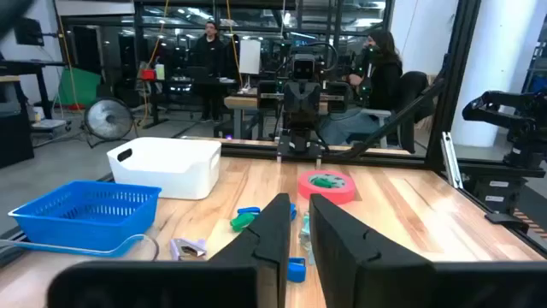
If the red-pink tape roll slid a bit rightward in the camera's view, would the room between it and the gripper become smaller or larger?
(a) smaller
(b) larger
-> b
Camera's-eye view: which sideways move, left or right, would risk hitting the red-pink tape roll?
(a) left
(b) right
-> b
